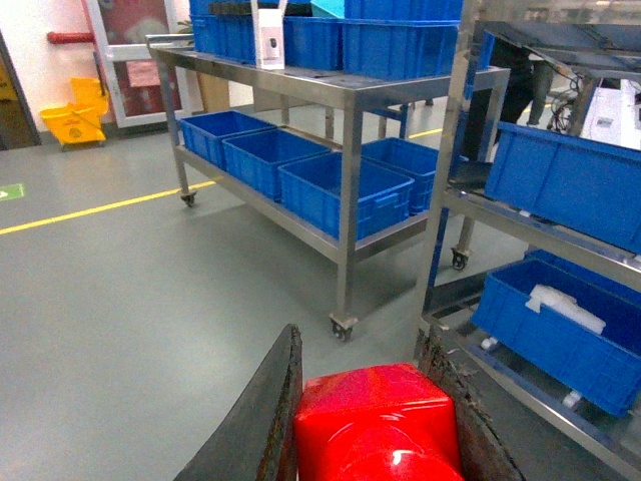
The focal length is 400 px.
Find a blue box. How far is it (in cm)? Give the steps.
Location: (577, 182)
Edges: (562, 224), (582, 139)
Size in pixels = sqrt((582 - 562)^2 + (224 - 139)^2) = 87 px
Actual size: about 17.9 cm
Distance = focal length * actual size / size in pixels = 400 * 17.9 / 87 = 82.3 cm
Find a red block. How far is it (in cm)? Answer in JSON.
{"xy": [377, 423], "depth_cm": 7.6}
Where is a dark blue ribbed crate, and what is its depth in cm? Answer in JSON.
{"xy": [322, 195], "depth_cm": 139.6}
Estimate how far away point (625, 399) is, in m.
0.933
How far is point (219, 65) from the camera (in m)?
1.618
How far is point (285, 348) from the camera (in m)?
0.082
